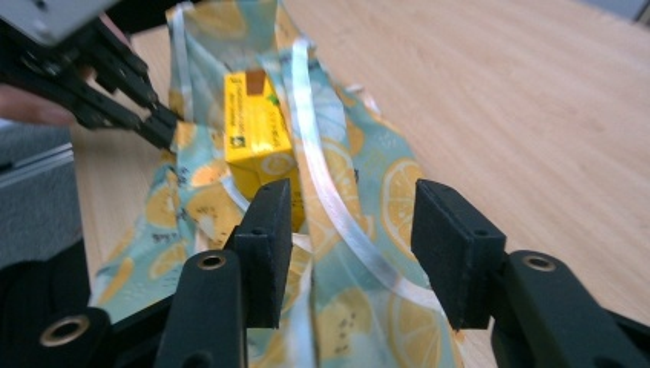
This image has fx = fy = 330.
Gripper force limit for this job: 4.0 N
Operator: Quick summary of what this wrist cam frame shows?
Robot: A citrus-print bag with a small yellow box in its opening sits on a light wood table, with black gripper jaws in the foreground and another dark gripper at the upper left.
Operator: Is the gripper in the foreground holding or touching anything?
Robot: Nothing is clearly clamped between the foreground jaws, though they're right over the patterned material and may be brushing it.
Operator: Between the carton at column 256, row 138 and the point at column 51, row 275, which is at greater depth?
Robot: point at column 51, row 275
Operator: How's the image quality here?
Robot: Evenly lit but a bit soft and grainy.
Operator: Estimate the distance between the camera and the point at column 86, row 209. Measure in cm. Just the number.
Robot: 25.9
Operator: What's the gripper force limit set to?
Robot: The gripper force limit is 4.0 N.
